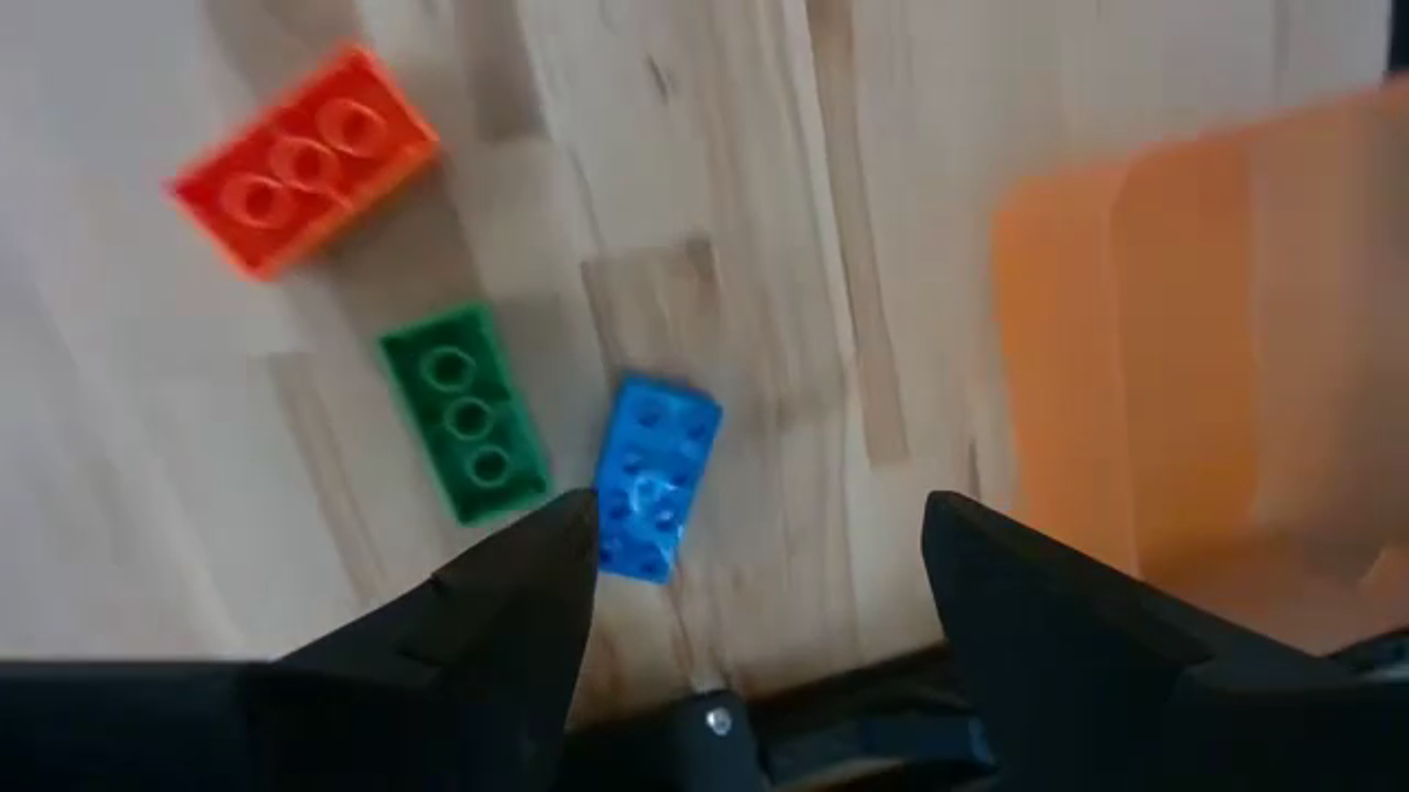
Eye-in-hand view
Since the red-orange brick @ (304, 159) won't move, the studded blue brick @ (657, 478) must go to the left in the image to meet it.
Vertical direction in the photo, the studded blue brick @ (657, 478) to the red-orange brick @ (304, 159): up.
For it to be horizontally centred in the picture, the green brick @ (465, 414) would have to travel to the right.
